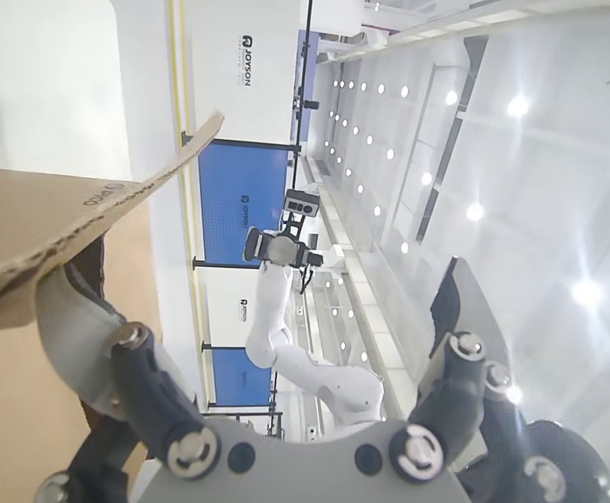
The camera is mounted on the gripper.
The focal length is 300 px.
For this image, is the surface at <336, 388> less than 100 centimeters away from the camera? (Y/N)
Y.
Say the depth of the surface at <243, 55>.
247 centimeters.
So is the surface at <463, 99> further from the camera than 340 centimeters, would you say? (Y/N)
Y.
